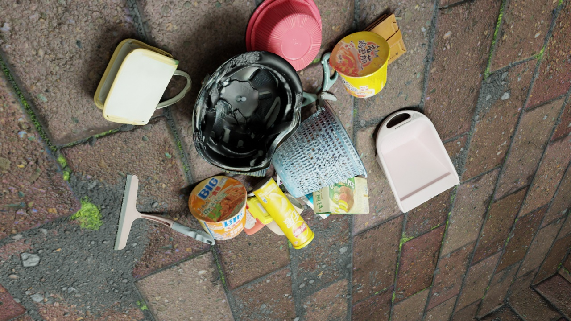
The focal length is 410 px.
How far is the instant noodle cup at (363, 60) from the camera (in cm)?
101.2
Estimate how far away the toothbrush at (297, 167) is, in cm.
119.9
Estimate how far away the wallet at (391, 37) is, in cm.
106.2
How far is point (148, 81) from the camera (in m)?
0.821
